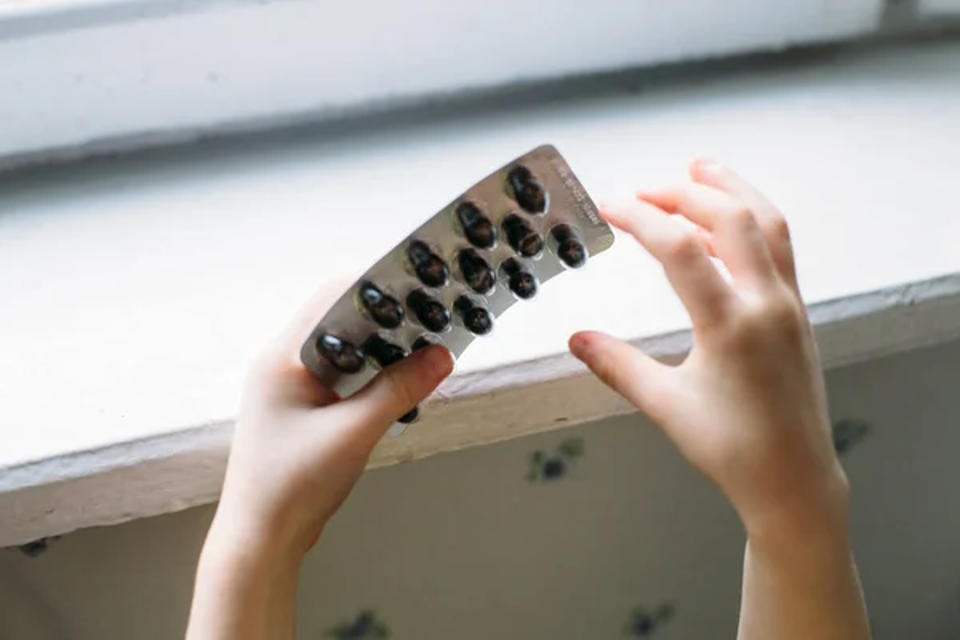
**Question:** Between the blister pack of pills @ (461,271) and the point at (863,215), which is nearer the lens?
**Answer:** The blister pack of pills @ (461,271), by the look of it.

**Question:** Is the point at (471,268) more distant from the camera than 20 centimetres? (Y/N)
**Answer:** Y

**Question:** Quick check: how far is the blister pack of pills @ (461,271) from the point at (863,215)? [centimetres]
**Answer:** 20.3 centimetres or so.

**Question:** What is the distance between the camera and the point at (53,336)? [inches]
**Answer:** Close to 22.1 inches.

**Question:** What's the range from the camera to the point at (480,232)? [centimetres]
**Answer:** It's roughly 46.6 centimetres from the lens.

